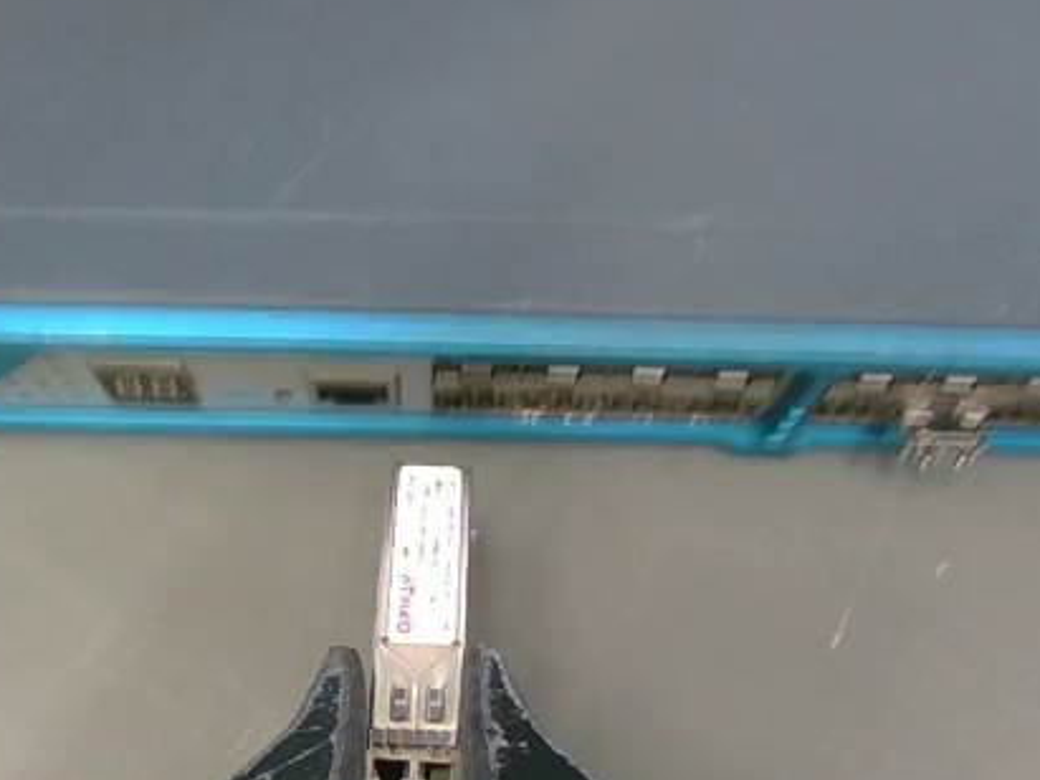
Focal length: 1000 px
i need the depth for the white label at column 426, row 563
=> 6.0 in
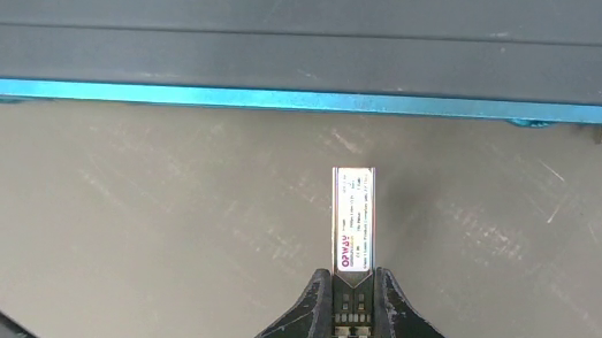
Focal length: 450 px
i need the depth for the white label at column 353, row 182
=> 5.6 in
